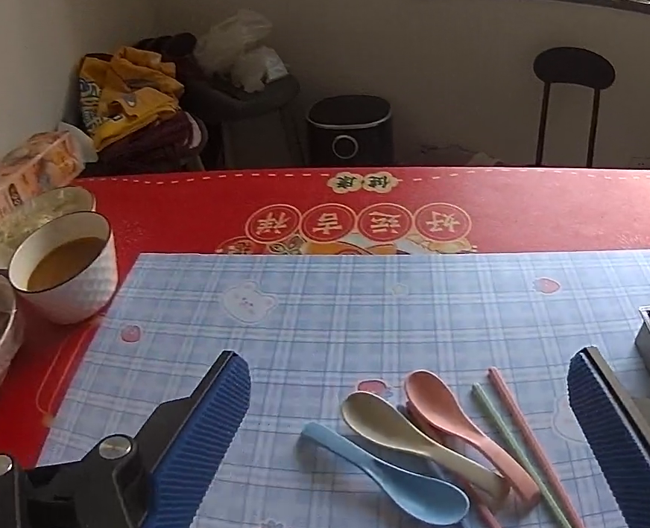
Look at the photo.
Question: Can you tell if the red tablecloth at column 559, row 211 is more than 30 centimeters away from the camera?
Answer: Yep

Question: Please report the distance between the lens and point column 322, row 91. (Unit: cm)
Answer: 131 centimeters

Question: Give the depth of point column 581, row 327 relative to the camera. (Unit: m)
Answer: 0.40 meters

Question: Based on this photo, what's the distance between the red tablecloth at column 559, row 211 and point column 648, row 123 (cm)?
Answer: 106 centimeters

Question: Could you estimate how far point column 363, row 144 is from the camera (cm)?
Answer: 116 centimeters

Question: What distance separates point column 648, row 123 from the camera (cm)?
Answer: 119 centimeters

